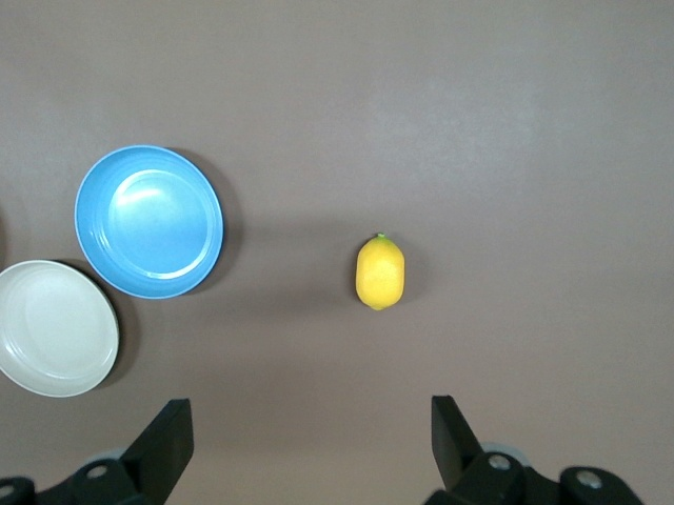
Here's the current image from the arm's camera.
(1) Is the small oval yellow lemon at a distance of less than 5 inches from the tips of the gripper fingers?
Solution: No
